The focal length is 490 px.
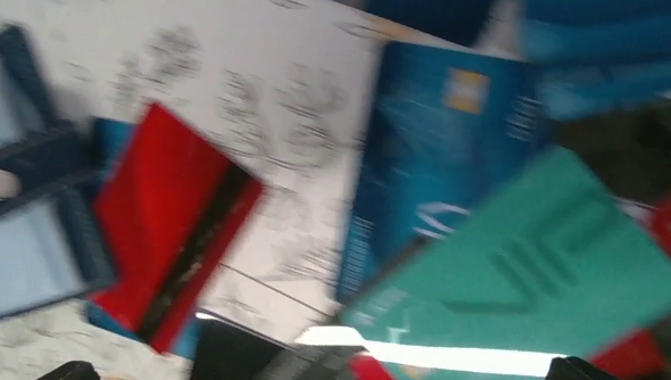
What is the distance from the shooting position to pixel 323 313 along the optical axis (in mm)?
166

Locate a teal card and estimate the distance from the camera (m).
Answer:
(527, 278), 0.145 m

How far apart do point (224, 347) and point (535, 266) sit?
0.112 metres

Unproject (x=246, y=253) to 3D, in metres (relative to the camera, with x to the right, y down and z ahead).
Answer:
(-0.032, 0.022, 0.170)

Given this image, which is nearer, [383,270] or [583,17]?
[583,17]

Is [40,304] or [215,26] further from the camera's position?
[40,304]

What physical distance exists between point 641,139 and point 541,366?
0.072 meters

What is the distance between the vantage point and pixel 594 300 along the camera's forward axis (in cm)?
14.1

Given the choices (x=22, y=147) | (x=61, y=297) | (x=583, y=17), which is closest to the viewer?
(x=583, y=17)

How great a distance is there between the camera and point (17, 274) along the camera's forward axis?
18.4cm

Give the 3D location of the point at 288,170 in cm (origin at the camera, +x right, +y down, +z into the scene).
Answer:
(-1.6, -0.6, 16.1)

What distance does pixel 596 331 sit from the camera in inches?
5.62

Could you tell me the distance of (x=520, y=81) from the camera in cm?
13.8

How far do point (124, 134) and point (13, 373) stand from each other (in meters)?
0.132

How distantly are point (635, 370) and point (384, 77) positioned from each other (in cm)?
11.3

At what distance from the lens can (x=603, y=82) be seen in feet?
0.433

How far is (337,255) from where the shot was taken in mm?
161

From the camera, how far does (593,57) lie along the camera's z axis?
131 millimetres
